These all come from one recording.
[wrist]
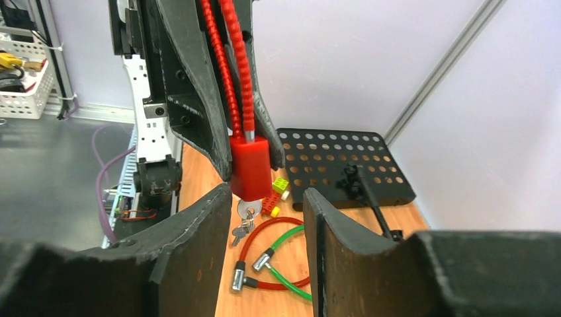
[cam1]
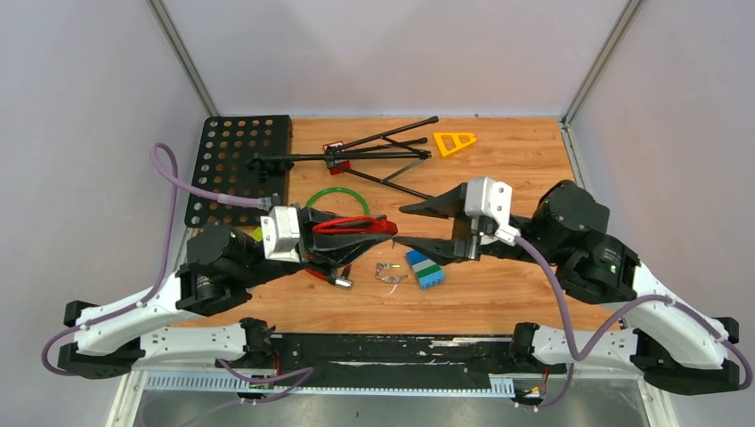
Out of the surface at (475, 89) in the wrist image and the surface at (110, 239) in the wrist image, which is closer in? the surface at (110, 239) in the wrist image
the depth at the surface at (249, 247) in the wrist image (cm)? ~62.6 centimetres
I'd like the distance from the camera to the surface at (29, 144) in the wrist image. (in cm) ~64.8 centimetres
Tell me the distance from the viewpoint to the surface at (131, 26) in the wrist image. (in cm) ~28.1 centimetres
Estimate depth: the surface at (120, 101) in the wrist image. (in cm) ~78.9 centimetres
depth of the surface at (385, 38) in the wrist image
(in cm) ~76.9 centimetres
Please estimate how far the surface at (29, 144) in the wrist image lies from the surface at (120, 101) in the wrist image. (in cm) ~23.3 centimetres
